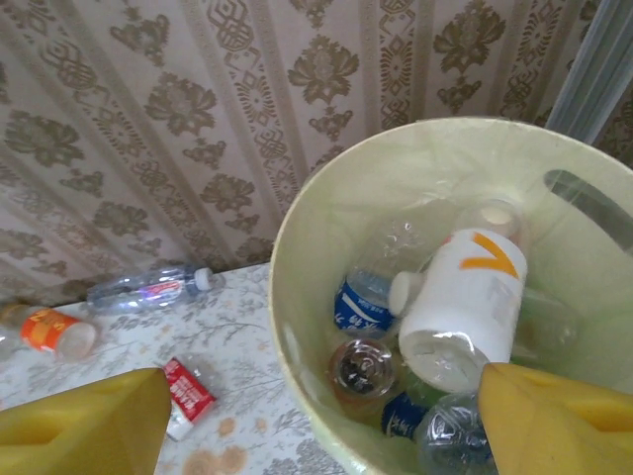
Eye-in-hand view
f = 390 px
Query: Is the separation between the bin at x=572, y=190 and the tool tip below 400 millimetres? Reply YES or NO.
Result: YES
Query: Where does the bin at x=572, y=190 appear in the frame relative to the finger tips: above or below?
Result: above
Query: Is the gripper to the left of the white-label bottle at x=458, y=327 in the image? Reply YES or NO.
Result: YES
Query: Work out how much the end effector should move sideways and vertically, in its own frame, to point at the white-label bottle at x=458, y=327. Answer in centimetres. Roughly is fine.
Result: 9 centimetres right, 8 centimetres down
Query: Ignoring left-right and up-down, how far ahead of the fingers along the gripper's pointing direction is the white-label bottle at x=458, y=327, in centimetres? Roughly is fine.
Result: ~13 centimetres
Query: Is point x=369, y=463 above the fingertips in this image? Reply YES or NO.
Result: NO
